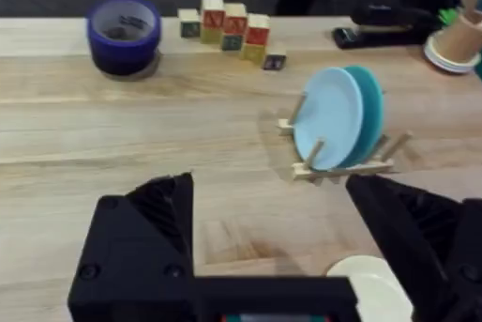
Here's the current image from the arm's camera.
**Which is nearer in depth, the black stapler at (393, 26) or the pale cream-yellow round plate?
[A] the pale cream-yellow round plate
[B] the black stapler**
A

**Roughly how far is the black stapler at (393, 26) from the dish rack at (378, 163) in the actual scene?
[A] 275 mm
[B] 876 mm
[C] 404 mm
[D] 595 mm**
A

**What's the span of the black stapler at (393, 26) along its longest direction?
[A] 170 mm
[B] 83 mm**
A

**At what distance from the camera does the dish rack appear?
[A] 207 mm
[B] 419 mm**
B

